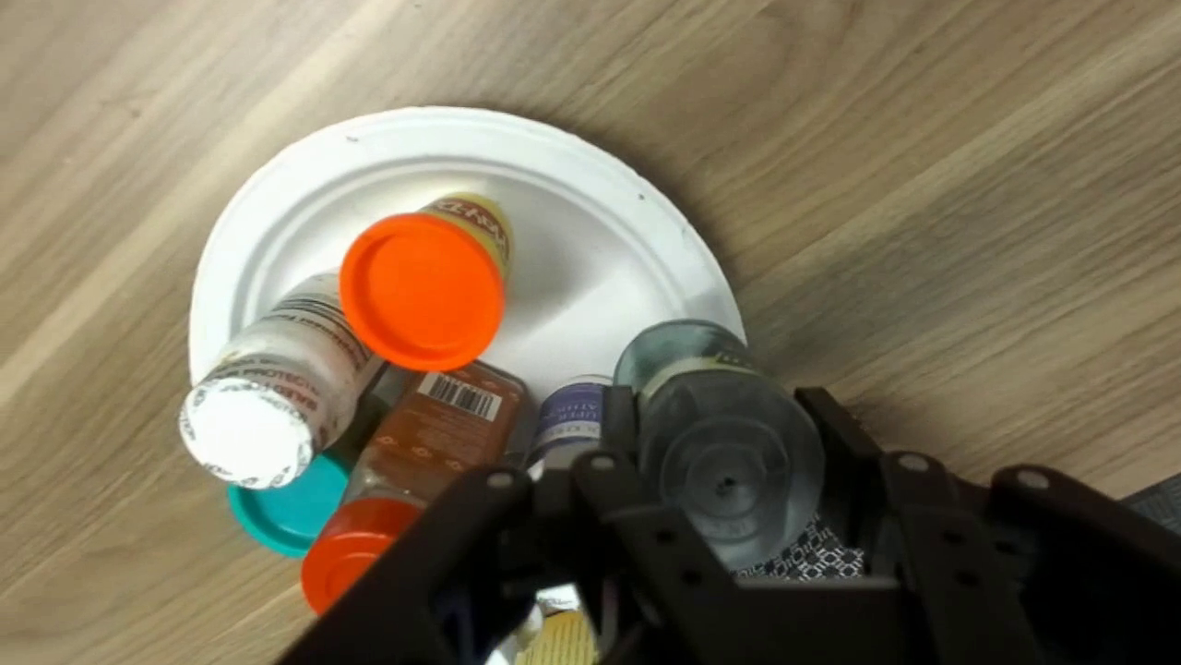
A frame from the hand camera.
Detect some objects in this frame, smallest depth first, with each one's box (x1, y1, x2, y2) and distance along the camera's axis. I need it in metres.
1. white bottle: [178, 273, 383, 489]; 0.197 m
2. orange-lidded small container: [340, 193, 513, 371]; 0.212 m
3. purple label bottle: [526, 375, 611, 478]; 0.248 m
4. white paper plate: [189, 107, 745, 401]; 0.255 m
5. teal lidded container: [227, 395, 388, 558]; 0.257 m

